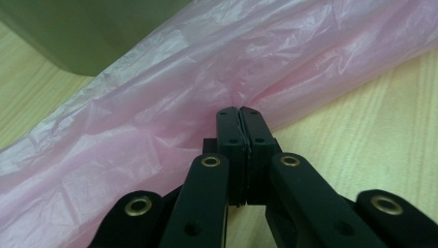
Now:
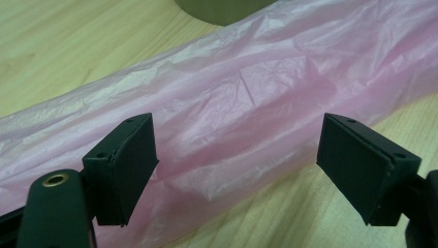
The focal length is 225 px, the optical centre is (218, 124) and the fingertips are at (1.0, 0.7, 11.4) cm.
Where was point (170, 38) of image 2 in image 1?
[29, 102]
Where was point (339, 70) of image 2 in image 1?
[192, 140]
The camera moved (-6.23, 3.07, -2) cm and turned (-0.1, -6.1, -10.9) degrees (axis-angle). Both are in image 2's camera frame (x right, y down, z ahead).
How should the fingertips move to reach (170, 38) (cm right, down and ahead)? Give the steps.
Match in image 1: (29, 102)
Lens distortion: small
Without the rotation = (29, 102) rotated by (0.1, 6.1, 10.9) degrees = (73, 73)
Parallax in x = 73 - 170 = -97 px
Pixels from centre = 73 - 218 = -145 px
Depth = (focal length · move right - pixels from centre · move ahead) / parallax = (225 · (-6.23) - (-145) · (-2)) / (-97) = (-1401.75 - 290) / (-97) = -1691.75 / (-97) = 17.4 cm
Right of the camera = (x - centre x) · depth / focal length = (170 - 218) · 17.4 / 225 = -3.7 cm
Down from the camera = (y - centre y) · depth / focal length = (38 - 124) · 17.4 / 225 = -6.7 cm
Offset = (right, down, depth) - fingertips = (-3.7, -6.7, 17.4) - (1.0, 0.7, 11.4) = (-4.7, -7.4, 6.0) cm
Would closing now pinch that exact spot? no
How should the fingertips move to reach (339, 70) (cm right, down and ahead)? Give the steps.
Match in image 1: (192, 140)
Lens distortion: small
Without the rotation = (192, 140) rotated by (0.1, 6.1, 10.9) degrees = (213, 137)
Parallax in x = 213 - 339 = -126 px
Pixels from centre = 213 - 218 = -5 px
Depth = (focal length · move right - pixels from centre · move ahead) / parallax = (225 · (-6.23) - (-5) · (-2)) / (-126) = (-1401.75 - 10) / (-126) = -1411.75 / (-126) = 11.2 cm
Right of the camera = (x - centre x) · depth / focal length = (339 - 218) · 11.2 / 225 = 6.0 cm
Down from the camera = (y - centre y) · depth / focal length = (70 - 124) · 11.2 / 225 = -2.7 cm
Offset = (right, down, depth) - fingertips = (6.0, -2.7, 11.2) - (1.0, 0.7, 11.4) = (5.0, -3.4, -0.2) cm
Would closing now pinch that exact spot? no
